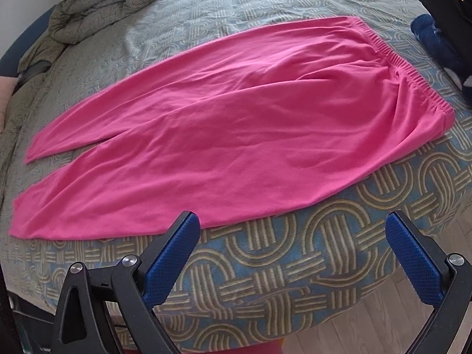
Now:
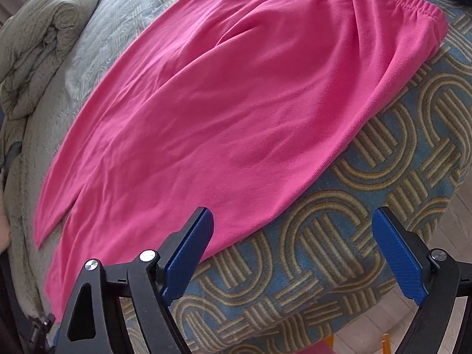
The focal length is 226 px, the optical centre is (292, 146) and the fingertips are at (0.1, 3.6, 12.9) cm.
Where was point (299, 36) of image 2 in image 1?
[358, 98]
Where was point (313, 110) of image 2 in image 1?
[353, 147]
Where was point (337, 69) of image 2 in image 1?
[375, 127]
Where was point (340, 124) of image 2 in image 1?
[368, 161]
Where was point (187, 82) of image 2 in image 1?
[269, 95]
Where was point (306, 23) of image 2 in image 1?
[365, 91]
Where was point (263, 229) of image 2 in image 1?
[297, 211]
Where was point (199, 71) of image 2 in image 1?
[281, 91]
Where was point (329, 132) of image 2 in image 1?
[360, 164]
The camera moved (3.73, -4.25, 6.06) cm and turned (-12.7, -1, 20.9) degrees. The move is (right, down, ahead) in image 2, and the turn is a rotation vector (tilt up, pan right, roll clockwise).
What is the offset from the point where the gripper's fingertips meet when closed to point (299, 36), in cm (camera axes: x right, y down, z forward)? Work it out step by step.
Match in image 1: (358, 98)
Lens distortion: large, but it has little effect on this depth
With the camera's turn undone = (358, 98) rotated by (12.7, 1, -20.9) degrees = (335, 19)
Shift in x = 335 - 299 = 36 px
Pixels from centre = 335 - 292 = 43 px
Depth = (focal length * move right - pixels from centre * move ahead) / shift = (226 * 3.73 - 43 * 6.06) / 36 = (842.98 - 260.58) / 36 = 582.4 / 36 = 16.2 cm
Right of the camera ~ 0.5 cm
Down from the camera ~ -8.6 cm
From the fingertips = (right, down, depth) - fingertips = (0.5, -8.6, 16.2) - (0.1, 3.6, 12.9) = (0.4, -12.2, 3.3) cm
Between the fingers? no
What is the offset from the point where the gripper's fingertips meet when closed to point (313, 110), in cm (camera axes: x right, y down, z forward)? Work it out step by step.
Match in image 1: (353, 147)
Lens distortion: small
With the camera's turn undone = (353, 147) rotated by (12.7, 1, -20.9) degrees = (346, 73)
Shift in y = 73 - 110 = -37 px
Pixels from centre = 73 - 146 = -73 px
Depth = (focal length * move down - pixels from centre * move ahead) / shift = (226 * (-4.25) - (-73) * 6.06) / (-37) = (-960.5 - (-442.38)) / (-37) = -518.12 / (-37) = 14.0 cm
Right of the camera = (x - centre x) * depth / focal length = (313 - 292) * 14.0 / 226 = 1.3 cm
Down from the camera = (y - centre y) * depth / focal length = (110 - 146) * 14.0 / 226 = -2.2 cm
From the fingertips = (right, down, depth) - fingertips = (1.3, -2.2, 14.0) - (0.1, 3.6, 12.9) = (1.2, -5.8, 1.1) cm
Between the fingers? no
